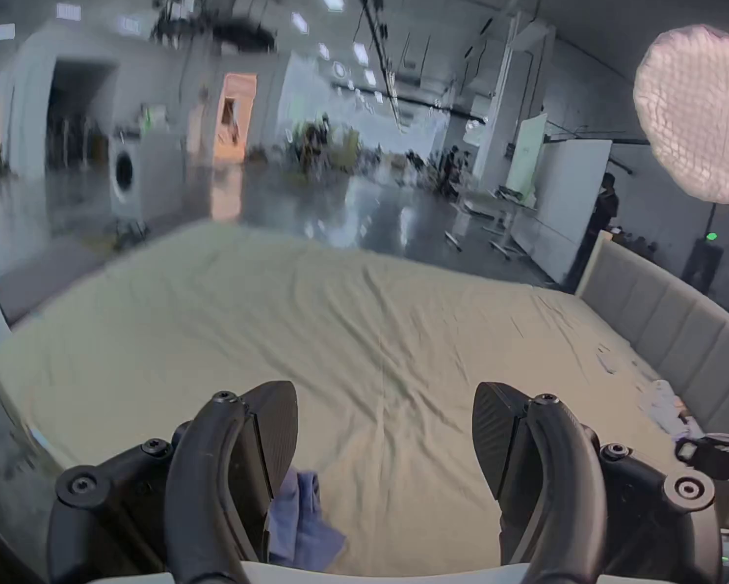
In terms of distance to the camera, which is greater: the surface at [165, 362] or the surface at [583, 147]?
surface at [583, 147]
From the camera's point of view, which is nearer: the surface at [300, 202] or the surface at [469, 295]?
surface at [469, 295]
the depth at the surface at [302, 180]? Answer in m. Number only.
5.406
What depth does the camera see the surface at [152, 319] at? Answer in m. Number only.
0.569
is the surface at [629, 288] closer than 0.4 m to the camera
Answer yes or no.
no
